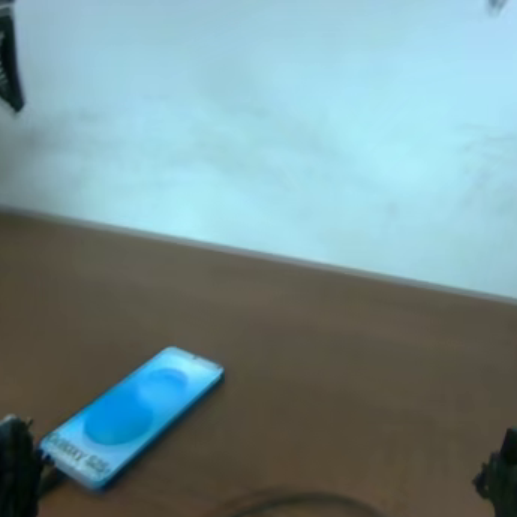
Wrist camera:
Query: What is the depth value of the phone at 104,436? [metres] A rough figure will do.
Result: I'd estimate 0.39 m.
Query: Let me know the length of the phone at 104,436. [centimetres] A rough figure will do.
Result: Roughly 16 cm at its longest.
